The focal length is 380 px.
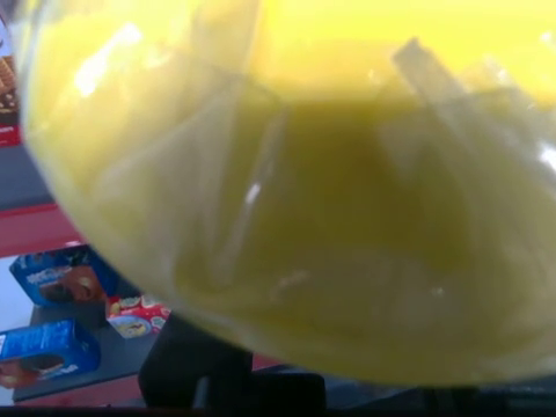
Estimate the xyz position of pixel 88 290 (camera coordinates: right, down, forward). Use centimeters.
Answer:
(-32.7, 14.1, 66.2)

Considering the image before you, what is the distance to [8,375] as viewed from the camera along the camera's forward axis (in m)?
0.572

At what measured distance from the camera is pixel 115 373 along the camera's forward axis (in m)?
0.618

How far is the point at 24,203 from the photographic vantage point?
0.308 metres

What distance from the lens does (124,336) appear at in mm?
638

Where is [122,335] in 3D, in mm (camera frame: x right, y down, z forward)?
(-261, 213, 639)

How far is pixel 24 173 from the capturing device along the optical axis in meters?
0.328

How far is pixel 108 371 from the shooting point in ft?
2.033

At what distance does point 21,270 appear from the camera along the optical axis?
2.041ft

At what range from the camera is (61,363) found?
1.878 ft

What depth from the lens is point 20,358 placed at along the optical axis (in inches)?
21.28

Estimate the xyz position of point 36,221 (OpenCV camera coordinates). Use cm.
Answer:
(-19.5, 1.1, 31.2)
